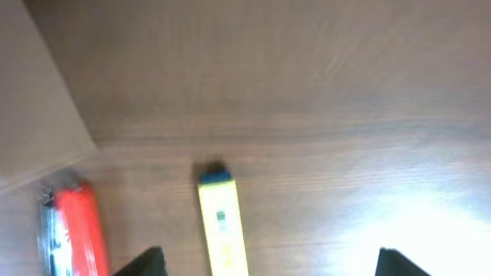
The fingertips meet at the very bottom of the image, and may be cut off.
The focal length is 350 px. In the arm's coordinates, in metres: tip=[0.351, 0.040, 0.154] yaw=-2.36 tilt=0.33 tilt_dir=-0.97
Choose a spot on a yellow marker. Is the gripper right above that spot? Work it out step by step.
Yellow marker: at (218, 198)
Going straight down, the gripper lands at: (260, 162)
Gap right in the image ≈ -0.029 m
Gap up in the image ≈ -0.023 m
Image right, in the arm's axes = (cos(yaw), sin(yaw)) = (cos(-2.36), sin(-2.36)) = (-0.710, -0.704)
Image up, in the arm's axes = (-sin(yaw), cos(yaw)) = (0.704, -0.710)
Move = gap right · image right + gap up · image up = -0.029 · (-0.710, -0.704) + (-0.023) · (0.704, -0.710) = (0.004, 0.037) m
New position = tip + move = (0.351, 0.040) + (0.004, 0.037) = (0.355, 0.077) m
Length of the move = √(0.004² + 0.037²) = 0.037 m
Lined up (within 0.02 m)? 0.037 ≥ 0.02, so no
